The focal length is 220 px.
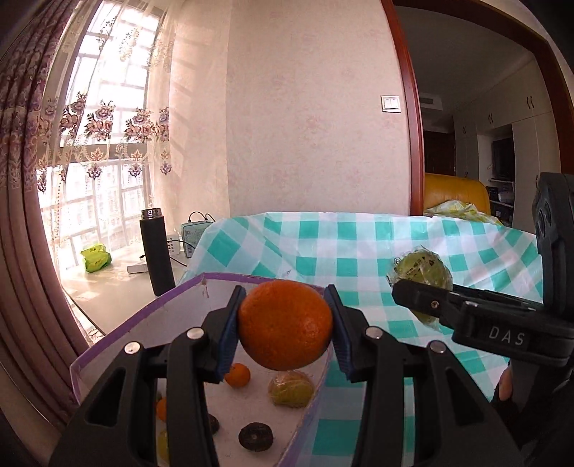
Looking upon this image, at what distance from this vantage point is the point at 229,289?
0.390 meters

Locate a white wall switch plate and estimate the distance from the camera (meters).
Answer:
(391, 103), 0.810 meters

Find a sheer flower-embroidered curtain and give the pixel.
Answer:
[108,119]

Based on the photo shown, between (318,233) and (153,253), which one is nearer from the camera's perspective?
(153,253)

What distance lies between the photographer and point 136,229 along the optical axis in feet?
3.648

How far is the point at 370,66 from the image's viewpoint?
781 millimetres

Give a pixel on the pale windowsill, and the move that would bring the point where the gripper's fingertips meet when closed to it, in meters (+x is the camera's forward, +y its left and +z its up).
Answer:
(118, 291), offset (0.360, 0.483, -0.124)

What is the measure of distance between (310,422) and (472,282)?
543 millimetres

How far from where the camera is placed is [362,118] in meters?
0.880

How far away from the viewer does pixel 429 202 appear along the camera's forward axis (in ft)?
4.345

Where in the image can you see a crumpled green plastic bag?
(95,257)

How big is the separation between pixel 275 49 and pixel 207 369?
136.0cm

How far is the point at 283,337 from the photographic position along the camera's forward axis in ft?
0.273

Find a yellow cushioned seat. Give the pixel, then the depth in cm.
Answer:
(456, 192), 126.4 cm

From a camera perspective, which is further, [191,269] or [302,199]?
[302,199]

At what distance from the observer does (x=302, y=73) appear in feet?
2.958

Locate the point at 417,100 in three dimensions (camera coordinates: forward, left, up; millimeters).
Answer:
(759, -615, 637)

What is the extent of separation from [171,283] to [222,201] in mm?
530

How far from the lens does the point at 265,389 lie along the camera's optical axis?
10.50 inches

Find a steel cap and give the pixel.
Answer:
(152,213)

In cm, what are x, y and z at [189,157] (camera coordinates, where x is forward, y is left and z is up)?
(96.8, 47.9, 39.1)

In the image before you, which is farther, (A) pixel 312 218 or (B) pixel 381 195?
(B) pixel 381 195

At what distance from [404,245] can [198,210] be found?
908 millimetres
